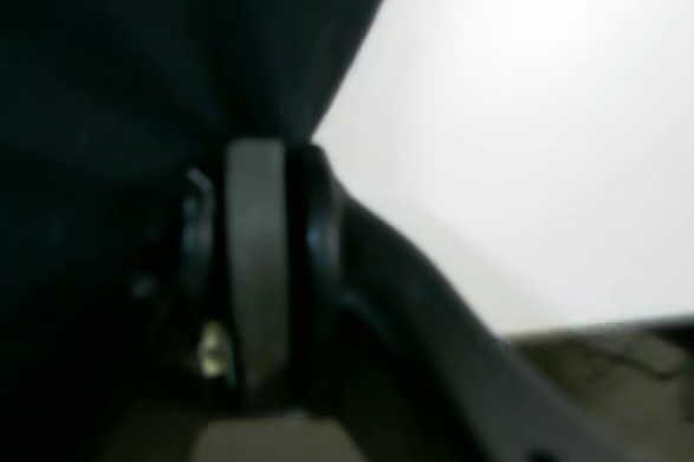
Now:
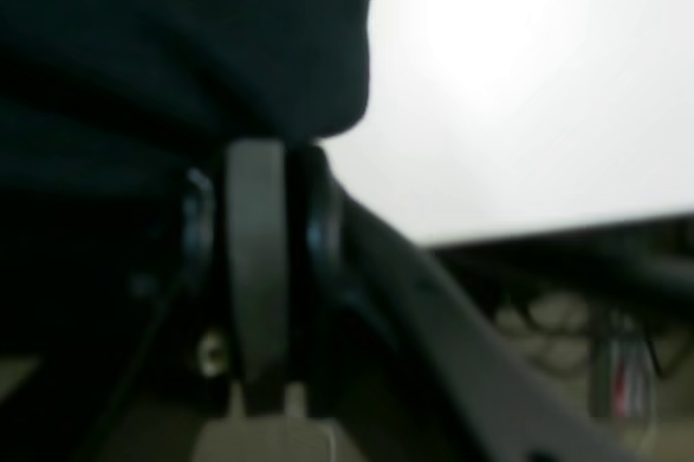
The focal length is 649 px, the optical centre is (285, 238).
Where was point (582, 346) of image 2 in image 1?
[676, 348]
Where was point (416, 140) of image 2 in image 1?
[563, 205]
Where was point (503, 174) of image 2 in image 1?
[680, 249]
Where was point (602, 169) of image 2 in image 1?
out of view
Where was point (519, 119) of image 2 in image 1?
out of view
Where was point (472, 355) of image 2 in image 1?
on the gripper
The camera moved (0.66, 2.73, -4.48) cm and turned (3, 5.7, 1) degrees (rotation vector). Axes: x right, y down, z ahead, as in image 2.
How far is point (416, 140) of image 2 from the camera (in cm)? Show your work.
Match in image 1: (563, 205)
Lens distortion: small
Corrected for the turn = (563, 205) rotated by (-3, -5.7, -1) degrees = (489, 236)
Parallax in y = 236 - 140 = 96 px
Pixels from centre = 236 - 238 = -2 px
Depth = (focal length * move down - pixels from centre * move ahead) / parallax = (649 * 2.73 - (-2) * (-4.48)) / 96 = (1771.77 - 8.96) / 96 = 1762.81 / 96 = 18.4 cm
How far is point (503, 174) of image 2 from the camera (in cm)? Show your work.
Match in image 1: (680, 249)
Lens distortion: small
Corrected for the turn = (680, 249) rotated by (-3, -5.7, -1) degrees = (597, 276)
Parallax in y = 276 - 174 = 102 px
Pixels from centre = 276 - 238 = 38 px
Depth = (focal length * move down - pixels from centre * move ahead) / parallax = (649 * 2.73 - 38 * (-4.48)) / 102 = (1771.77 - (-170.24)) / 102 = 1942.01 / 102 = 19.0 cm
